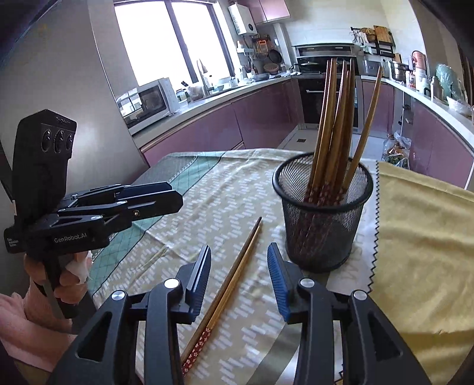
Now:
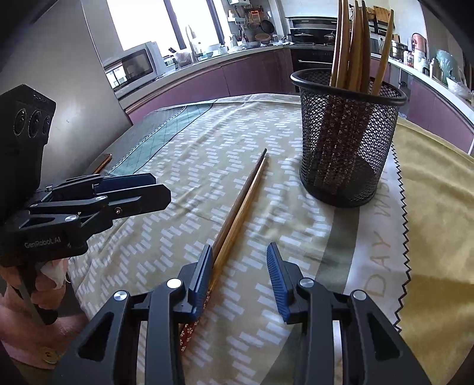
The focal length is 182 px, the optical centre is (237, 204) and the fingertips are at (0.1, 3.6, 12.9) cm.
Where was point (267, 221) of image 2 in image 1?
[255, 282]
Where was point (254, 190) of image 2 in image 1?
[248, 254]
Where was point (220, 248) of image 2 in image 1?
[220, 299]
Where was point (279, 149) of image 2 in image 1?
[272, 216]
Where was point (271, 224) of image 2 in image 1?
[257, 285]
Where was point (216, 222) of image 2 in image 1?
[218, 281]
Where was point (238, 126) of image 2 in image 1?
[240, 188]
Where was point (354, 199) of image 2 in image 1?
[325, 266]
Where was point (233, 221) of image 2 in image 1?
[231, 279]
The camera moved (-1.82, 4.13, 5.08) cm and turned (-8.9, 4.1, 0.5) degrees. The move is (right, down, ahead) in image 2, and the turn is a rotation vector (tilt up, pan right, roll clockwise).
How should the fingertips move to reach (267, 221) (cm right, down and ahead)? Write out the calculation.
Match in image 1: (255, 282)
Lens distortion: too large to triangulate
Estimated depth ≈ 14.4 cm
Right of the camera = (x - centre x) * depth / focal length = (267 - 237) * 14.4 / 182 = 2.4 cm
Down from the camera = (y - centre y) * depth / focal length = (221 - 204) * 14.4 / 182 = 1.3 cm
Offset = (right, down, depth) - fingertips = (2.4, 1.3, 14.4) - (0.1, 3.6, 12.9) = (2.3, -2.3, 1.5) cm
Would closing now pinch that exact spot? no
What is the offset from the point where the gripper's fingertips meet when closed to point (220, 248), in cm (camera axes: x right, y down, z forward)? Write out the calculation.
Match in image 1: (220, 299)
Lens distortion: too large to triangulate
Estimated depth ≈ 13.6 cm
Right of the camera = (x - centre x) * depth / focal length = (220 - 237) * 13.6 / 182 = -1.3 cm
Down from the camera = (y - centre y) * depth / focal length = (248 - 204) * 13.6 / 182 = 3.3 cm
Offset = (right, down, depth) - fingertips = (-1.3, 3.3, 13.6) - (0.1, 3.6, 12.9) = (-1.4, -0.3, 0.7) cm
Would closing now pinch that exact spot? maybe
